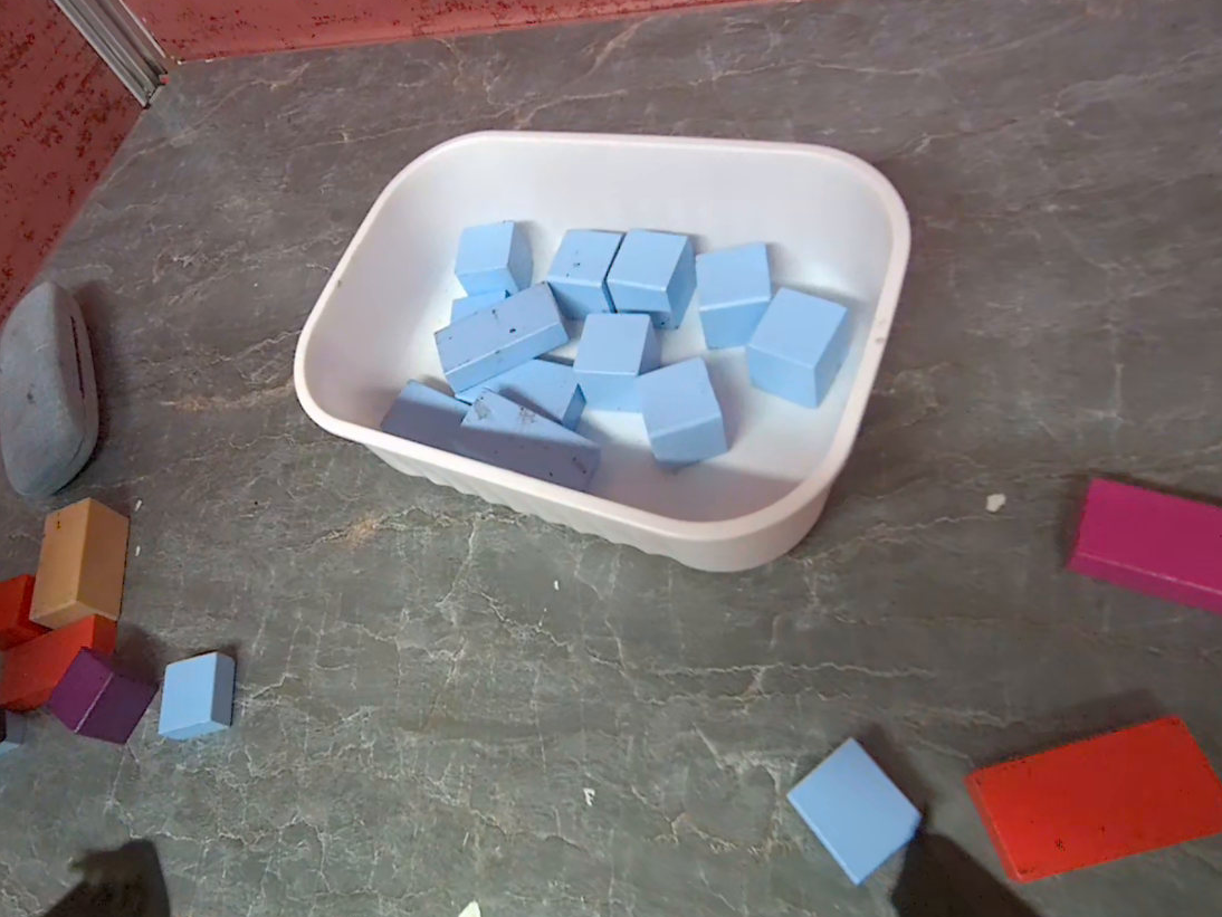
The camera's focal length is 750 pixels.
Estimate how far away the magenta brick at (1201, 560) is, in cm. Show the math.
True size ≈ 3.2 cm
Edges: (1189, 606), (1217, 506)
Size in the image = √((1217 − 1189)² + (606 − 506)²) = 104 px
Distance = focal length × true size ÷ size in the image = 750 × 3.2 ÷ 104 = 23.1 cm
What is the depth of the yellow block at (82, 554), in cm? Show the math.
True size ≈ 6.2 cm
Edges: (73, 622), (91, 499)
Size in the image = √((91 − 73)² + (622 − 499)²) = 124 px
Distance = focal length × true size ÷ size in the image = 750 × 6.2 ÷ 124 = 37.5 cm
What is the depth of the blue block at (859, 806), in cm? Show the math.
True size ≈ 2.8 cm
Edges: (820, 840), (890, 780)
Size in the image = √((890 − 820)² + (840 − 780)²) = 92 px
Distance = focal length × true size ÷ size in the image = 750 × 2.8 ÷ 92 = 22.8 cm
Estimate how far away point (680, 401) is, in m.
0.306
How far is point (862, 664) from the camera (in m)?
0.270
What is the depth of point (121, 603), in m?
0.406
